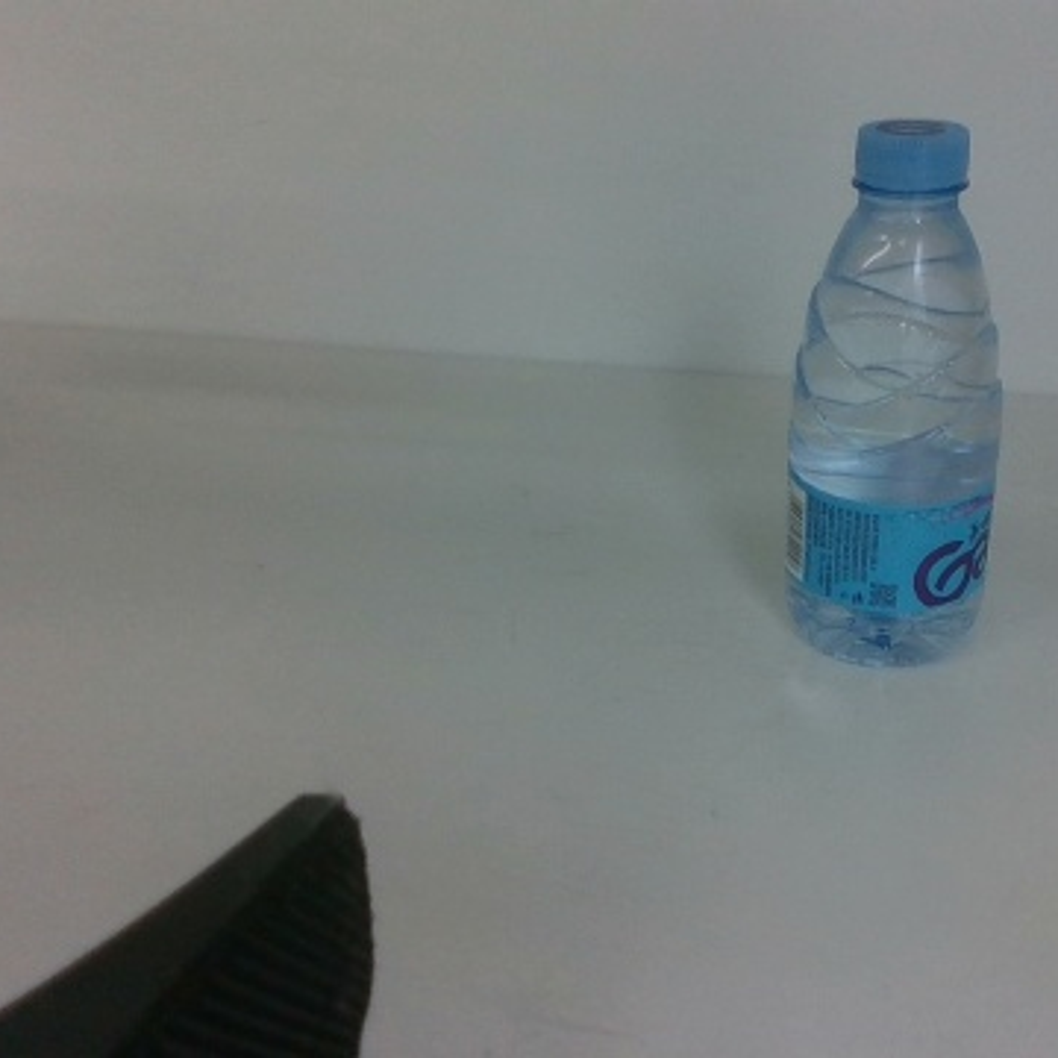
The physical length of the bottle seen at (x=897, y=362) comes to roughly 167 mm.
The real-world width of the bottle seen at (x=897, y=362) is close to 63 mm.
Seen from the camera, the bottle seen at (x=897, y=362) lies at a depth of 378 mm.
